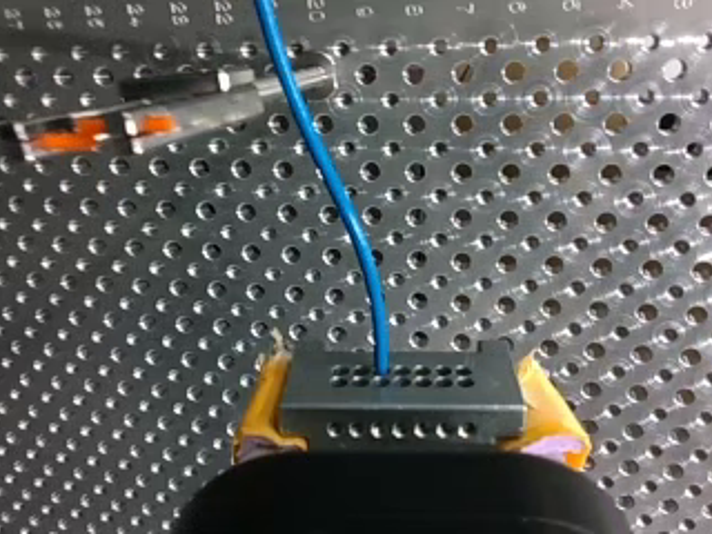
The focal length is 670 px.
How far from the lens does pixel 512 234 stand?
0.943 feet

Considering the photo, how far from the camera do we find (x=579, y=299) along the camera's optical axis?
0.29 meters

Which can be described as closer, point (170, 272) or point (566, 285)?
point (566, 285)

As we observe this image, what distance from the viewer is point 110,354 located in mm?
362

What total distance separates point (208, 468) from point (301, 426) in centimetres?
27.8

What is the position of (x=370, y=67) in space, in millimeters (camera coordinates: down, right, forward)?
(-83, 6, 283)

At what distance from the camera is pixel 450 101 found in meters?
0.28

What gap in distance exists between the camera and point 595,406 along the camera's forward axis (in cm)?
30.5

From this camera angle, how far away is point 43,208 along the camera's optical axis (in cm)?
34.0

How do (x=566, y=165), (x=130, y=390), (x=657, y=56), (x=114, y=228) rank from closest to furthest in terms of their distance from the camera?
1. (x=657, y=56)
2. (x=566, y=165)
3. (x=114, y=228)
4. (x=130, y=390)

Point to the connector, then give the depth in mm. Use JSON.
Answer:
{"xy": [403, 386], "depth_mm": 122}

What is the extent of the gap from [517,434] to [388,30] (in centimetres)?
20.0

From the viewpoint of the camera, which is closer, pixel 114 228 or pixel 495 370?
pixel 495 370

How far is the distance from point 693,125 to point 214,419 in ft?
0.88

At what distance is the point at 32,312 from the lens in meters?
0.36

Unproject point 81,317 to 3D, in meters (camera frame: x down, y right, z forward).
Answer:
(0.027, -0.144, 0.362)

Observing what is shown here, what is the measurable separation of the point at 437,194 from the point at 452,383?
179 mm

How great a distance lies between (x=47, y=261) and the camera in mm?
353
